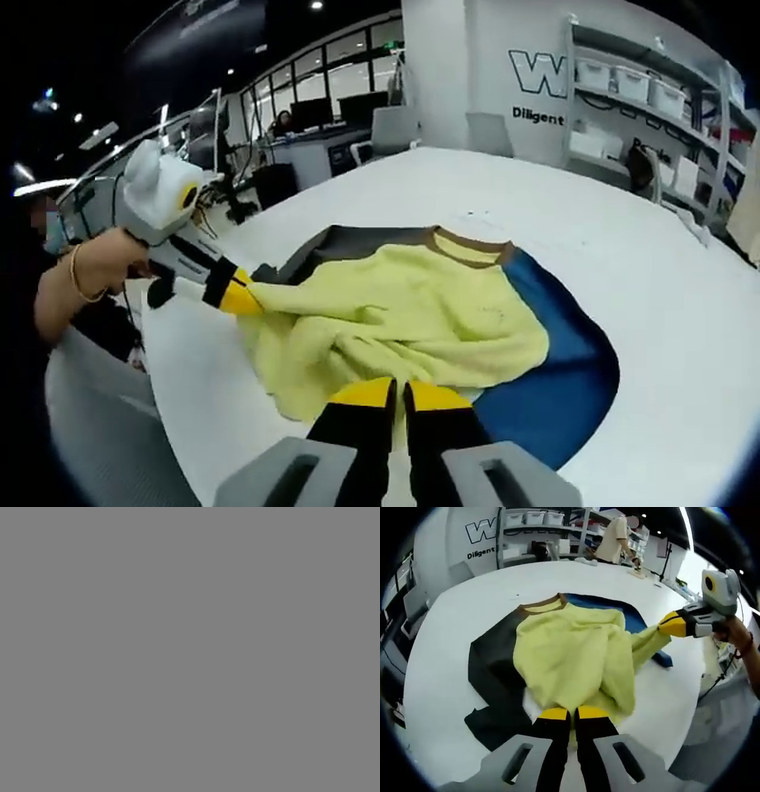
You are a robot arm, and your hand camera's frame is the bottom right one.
<question>Say the depth of the template at pixel (495,671). I need it in millimeters.</question>
<answer>173</answer>
<question>How far would I have to move to get from the point at (607,700) to the template at pixel (495,671) in a straight line (millimeters)?</question>
<answer>173</answer>
<question>Roughly how far is the point at (645,688) from the point at (572,615) in the actual scene (millimeters)?</question>
<answer>227</answer>
<question>From this vantage point, how far off is the point at (492,586) (millimeters)?</question>
<answer>425</answer>
<question>For this image, determine the depth of the point at (544,662). I need it in millimeters.</question>
<answer>198</answer>
<question>Depth reading at the point at (510,580) (millimeters)?</question>
<answer>476</answer>
<question>distance from camera to the point at (564,695) (millimeters)?</question>
<answer>110</answer>
<question>What's the range from the camera to the point at (572,615) (millimeters)?</question>
<answer>297</answer>
